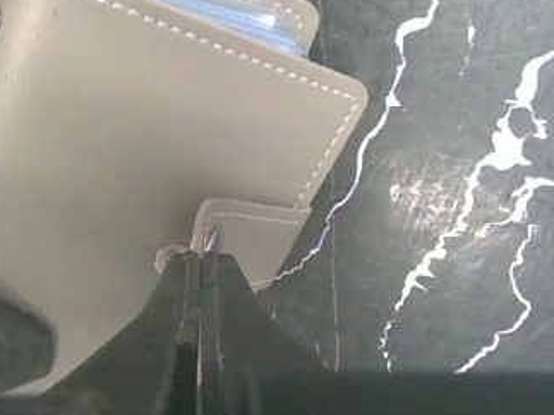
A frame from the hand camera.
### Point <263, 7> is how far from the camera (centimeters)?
15.7 cm

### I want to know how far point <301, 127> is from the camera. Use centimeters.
15.9 cm

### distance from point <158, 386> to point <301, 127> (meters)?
0.089 m

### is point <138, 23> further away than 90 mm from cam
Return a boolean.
true

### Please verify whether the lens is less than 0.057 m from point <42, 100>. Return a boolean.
false

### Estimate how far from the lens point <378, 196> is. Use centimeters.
18.2 cm

